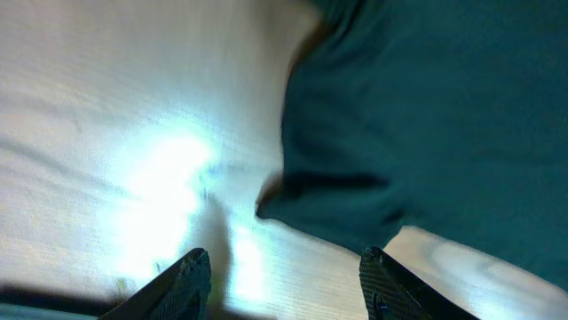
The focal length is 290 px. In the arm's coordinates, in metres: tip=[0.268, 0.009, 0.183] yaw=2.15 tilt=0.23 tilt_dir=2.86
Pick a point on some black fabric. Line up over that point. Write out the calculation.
Black fabric: at (424, 118)
Where the gripper would land: (249, 133)
Gap right in the picture: about 0.185 m
Gap up in the picture: about 0.013 m
Picture right, in the arm's axes = (cos(yaw), sin(yaw)) = (cos(2.15), sin(2.15)) = (-0.547, 0.837)
Picture up, in the arm's axes = (-sin(yaw), cos(yaw)) = (-0.837, -0.547)
Move = gap right * picture right + gap up * picture up = 0.185 * (-0.547, 0.837) + 0.013 * (-0.837, -0.547) = (-0.112, 0.148) m
Goal = tip + move = (0.268, 0.009) + (-0.112, 0.148) = (0.156, 0.157) m
Distance to move = sqrt((-0.112)^2 + 0.148^2) = 0.186 m
Lined up to begin with (within 0.02 m)? 0.186 >= 0.02, so no
